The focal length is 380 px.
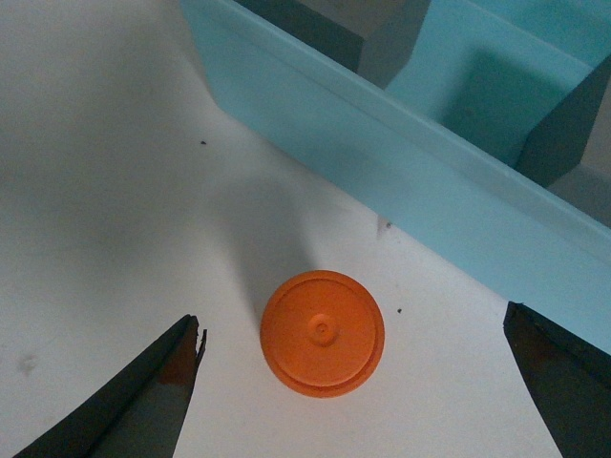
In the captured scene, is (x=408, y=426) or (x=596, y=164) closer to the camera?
(x=596, y=164)

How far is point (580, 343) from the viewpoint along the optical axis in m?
0.081

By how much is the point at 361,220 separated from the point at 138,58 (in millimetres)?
205

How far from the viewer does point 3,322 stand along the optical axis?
0.667ft

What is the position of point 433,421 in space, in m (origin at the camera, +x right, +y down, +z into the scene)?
(0.069, 0.102, 0.205)

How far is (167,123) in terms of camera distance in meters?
0.261

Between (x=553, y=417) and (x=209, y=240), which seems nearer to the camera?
(x=553, y=417)

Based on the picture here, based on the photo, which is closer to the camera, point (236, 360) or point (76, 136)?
point (236, 360)

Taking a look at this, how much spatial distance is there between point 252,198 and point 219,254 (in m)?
0.042

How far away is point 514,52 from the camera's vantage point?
1.014ft

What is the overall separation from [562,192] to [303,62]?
13.9 centimetres

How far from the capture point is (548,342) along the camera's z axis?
8.3 centimetres

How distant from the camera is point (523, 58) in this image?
1.009ft

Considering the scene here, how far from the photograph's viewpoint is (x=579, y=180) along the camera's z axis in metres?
0.174

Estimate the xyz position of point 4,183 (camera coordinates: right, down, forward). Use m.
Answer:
(-0.188, -0.031, 0.235)

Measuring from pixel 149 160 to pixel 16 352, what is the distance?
0.431ft

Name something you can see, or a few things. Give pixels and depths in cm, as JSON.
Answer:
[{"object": "orange cylinder", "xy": [324, 332], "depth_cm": 13.8}, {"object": "blue box", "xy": [410, 182], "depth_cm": 19.2}]

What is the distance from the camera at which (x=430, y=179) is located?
181mm
